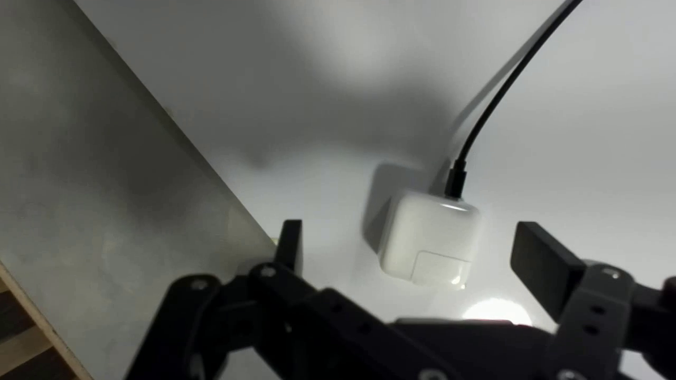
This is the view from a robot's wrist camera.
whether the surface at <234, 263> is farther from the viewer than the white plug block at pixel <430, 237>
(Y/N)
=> Y
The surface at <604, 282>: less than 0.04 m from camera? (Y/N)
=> N
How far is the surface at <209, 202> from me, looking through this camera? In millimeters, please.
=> 236
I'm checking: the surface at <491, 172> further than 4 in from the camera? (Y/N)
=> Y
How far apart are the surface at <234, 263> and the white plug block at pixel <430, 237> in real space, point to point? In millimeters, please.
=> 120
